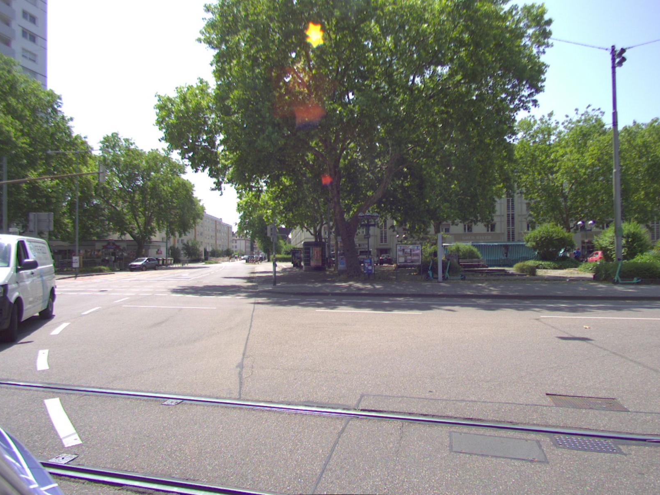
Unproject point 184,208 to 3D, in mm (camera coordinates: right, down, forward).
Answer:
(-21142, -5438, 60577)

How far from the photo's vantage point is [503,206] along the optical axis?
227ft

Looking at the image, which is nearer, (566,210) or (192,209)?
(566,210)

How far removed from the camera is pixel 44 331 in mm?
8243

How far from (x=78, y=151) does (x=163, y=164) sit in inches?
1043

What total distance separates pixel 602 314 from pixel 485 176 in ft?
52.3

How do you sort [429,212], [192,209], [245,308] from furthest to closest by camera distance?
[192,209] → [429,212] → [245,308]

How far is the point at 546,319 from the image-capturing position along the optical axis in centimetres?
908

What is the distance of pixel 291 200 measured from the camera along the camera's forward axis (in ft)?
137

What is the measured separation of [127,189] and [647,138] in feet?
232

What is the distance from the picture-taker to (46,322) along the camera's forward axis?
9242 mm

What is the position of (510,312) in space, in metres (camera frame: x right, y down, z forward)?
(4.84, 1.69, 10.92)

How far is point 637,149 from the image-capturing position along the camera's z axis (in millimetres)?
48913

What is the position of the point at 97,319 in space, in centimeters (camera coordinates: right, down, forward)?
(-542, 163, 977)

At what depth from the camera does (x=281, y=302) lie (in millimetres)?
13552

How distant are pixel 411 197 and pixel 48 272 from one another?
25283mm

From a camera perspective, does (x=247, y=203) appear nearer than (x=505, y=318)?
No

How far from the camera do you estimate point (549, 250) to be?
35.5 metres

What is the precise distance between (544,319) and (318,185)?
80.0 ft

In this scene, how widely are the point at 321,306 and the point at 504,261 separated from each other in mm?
32381

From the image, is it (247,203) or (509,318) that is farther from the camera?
(247,203)

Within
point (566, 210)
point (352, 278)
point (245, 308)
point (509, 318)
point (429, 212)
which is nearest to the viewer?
point (509, 318)

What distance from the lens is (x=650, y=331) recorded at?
25.0 feet
